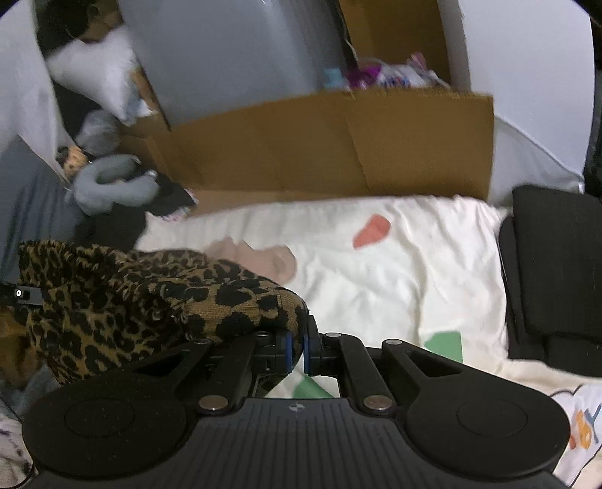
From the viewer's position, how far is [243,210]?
59.5 cm

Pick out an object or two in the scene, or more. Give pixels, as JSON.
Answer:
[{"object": "garment", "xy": [132, 301]}, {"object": "grey plush toy", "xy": [109, 184]}]

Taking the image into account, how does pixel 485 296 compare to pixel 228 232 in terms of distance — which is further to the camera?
pixel 228 232

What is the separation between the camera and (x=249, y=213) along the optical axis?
58.2 centimetres

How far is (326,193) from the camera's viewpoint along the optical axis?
1.946ft

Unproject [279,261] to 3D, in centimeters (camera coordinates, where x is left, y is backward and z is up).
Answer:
(3.7, -45.3, -0.8)

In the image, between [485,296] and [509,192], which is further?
[509,192]

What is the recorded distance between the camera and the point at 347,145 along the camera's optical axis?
0.48m

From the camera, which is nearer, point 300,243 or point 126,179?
point 300,243

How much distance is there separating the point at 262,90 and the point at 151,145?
409 millimetres

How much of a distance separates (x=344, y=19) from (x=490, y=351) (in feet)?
2.57

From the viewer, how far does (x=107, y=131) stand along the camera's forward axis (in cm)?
62.5

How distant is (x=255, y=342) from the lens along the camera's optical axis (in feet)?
0.29

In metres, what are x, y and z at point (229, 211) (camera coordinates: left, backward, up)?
(0.164, -0.614, 0.102)

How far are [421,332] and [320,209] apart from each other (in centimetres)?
31.7

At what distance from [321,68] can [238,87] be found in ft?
0.65

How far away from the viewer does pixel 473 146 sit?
346mm

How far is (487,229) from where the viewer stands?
35.1cm
